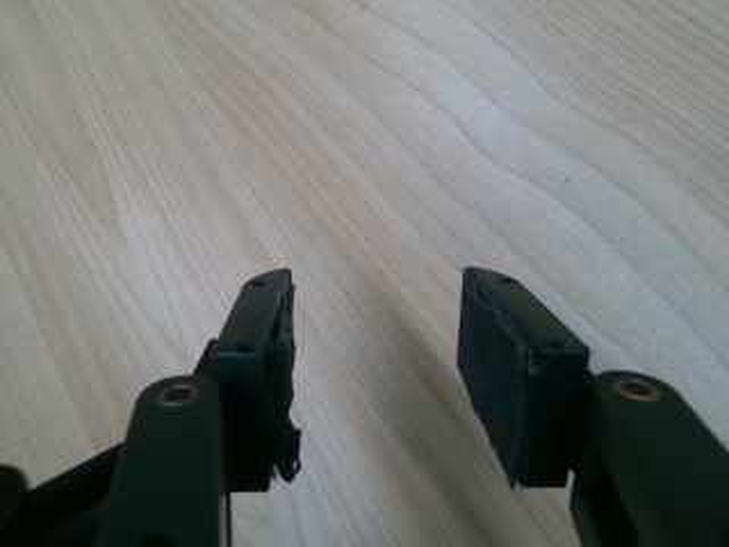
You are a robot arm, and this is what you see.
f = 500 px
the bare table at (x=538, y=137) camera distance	0.15 metres
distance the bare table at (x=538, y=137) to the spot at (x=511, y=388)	0.10 metres
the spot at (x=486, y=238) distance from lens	0.14 metres
